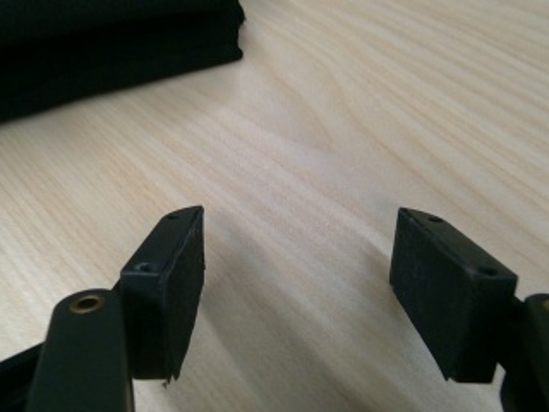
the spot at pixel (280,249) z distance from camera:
11.7 cm
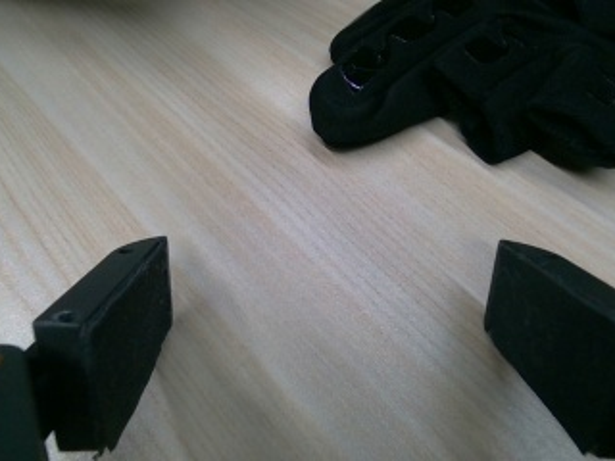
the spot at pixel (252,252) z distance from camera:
11.3 cm
